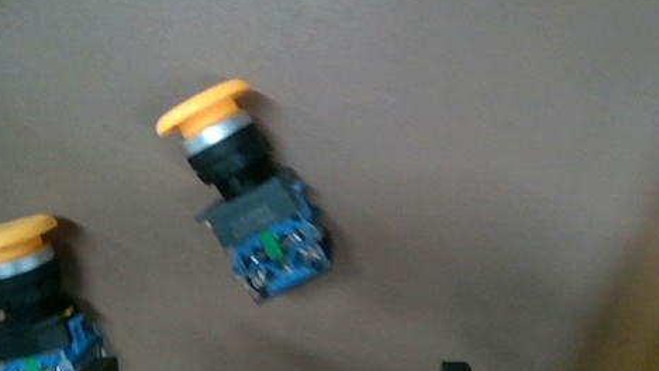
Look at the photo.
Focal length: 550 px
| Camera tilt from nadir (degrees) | 10 |
